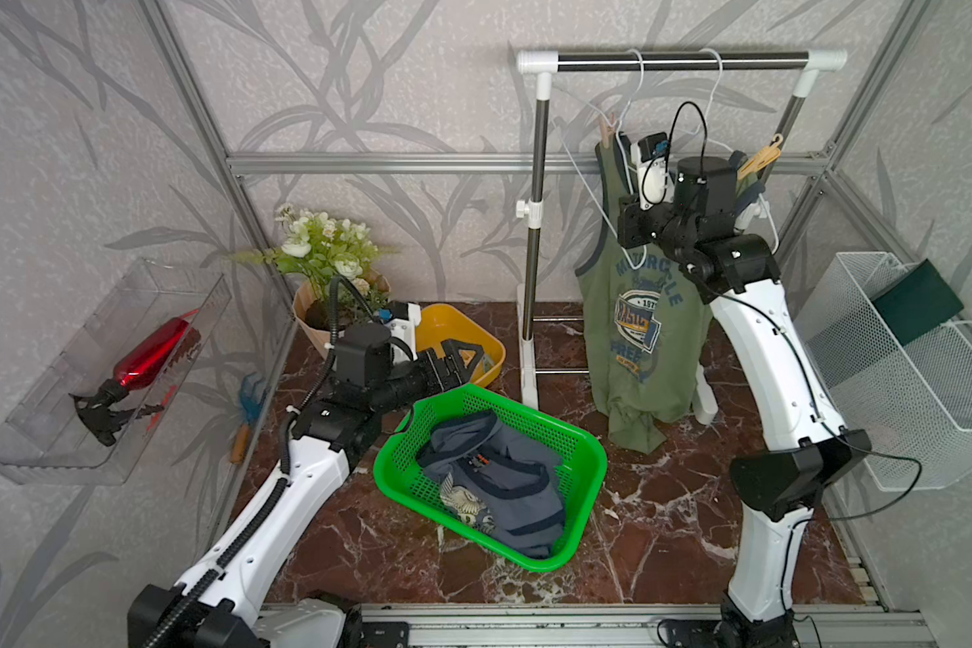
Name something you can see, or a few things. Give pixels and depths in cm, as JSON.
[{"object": "navy blue tank top", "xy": [506, 483], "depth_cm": 81.4}, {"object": "dark green cloth", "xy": [911, 308], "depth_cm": 70.8}, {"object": "white wire mesh basket", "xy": [942, 401], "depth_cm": 60.5}, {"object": "metal clothes rack", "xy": [806, 62], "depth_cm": 64.3}]
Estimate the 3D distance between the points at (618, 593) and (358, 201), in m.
0.918
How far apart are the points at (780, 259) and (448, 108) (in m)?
0.819
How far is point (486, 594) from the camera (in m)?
0.805
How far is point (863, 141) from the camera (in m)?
0.902
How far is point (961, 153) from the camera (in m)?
0.714
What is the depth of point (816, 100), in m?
0.885
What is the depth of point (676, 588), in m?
0.811
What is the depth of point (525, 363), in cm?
106.6
